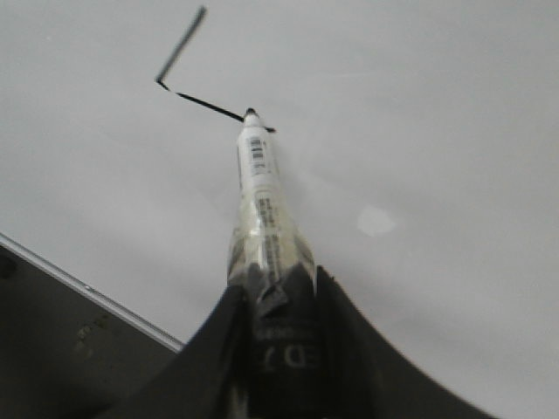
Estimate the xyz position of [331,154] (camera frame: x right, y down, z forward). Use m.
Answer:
(0.030, -0.028, 0.266)

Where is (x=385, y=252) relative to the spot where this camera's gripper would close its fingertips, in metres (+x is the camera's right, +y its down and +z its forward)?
(0.060, -0.001, 0.135)

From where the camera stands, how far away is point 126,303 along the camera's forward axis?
14.38 inches

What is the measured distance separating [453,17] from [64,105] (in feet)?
0.94

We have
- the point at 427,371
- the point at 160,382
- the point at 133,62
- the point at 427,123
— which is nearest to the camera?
the point at 160,382

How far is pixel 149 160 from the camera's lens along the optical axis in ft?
1.00

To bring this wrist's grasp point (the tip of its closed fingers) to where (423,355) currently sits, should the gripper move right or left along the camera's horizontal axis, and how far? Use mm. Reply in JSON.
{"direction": "right", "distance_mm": 78}

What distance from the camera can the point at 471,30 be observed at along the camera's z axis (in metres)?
0.29

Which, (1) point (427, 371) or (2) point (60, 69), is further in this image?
(2) point (60, 69)

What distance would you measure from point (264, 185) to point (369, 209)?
5.33 inches

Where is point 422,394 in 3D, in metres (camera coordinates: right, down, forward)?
(0.021, 0.030, 0.066)

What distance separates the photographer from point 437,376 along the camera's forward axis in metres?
0.24

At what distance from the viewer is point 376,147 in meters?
0.26

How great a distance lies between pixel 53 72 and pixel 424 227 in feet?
0.94

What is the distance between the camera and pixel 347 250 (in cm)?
25.5

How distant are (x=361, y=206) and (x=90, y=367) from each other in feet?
2.91

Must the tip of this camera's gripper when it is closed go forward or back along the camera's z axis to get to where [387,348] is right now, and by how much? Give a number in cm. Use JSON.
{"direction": "back", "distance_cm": 3.9}

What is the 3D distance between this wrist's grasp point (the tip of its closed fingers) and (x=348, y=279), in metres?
0.14

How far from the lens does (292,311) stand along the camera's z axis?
0.10 m

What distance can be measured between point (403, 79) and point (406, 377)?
23.9cm

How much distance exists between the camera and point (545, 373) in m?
0.23

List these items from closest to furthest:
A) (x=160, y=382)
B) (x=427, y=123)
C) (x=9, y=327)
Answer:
(x=160, y=382) → (x=427, y=123) → (x=9, y=327)

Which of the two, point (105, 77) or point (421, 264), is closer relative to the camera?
point (421, 264)

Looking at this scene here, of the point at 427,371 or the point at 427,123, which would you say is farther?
the point at 427,123

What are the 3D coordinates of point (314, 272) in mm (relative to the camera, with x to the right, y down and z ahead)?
(9, 20, 118)

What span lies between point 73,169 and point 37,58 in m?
0.09

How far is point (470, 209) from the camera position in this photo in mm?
252
